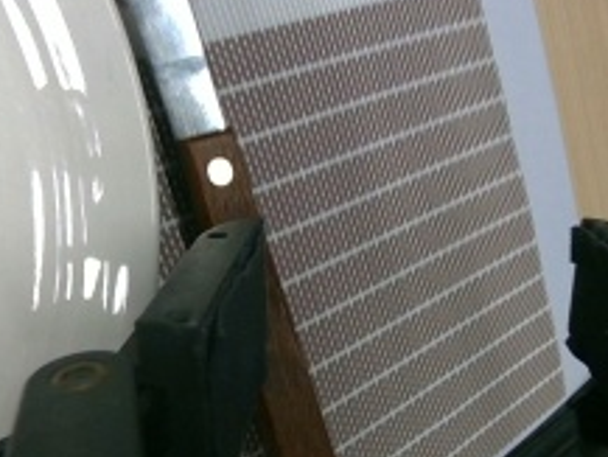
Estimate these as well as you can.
When the wooden-handled knife at x=217, y=189 and the striped placemat at x=393, y=172 are compared by distance to the camera, the closer is the wooden-handled knife.
The z-distance from the camera to the surface at x=424, y=312 is 18.2 cm.
From the lens, the surface at x=29, y=329 is about 10.3 cm away.
Along the camera's viewing axis, the surface at x=477, y=200 is 18.9 cm out.
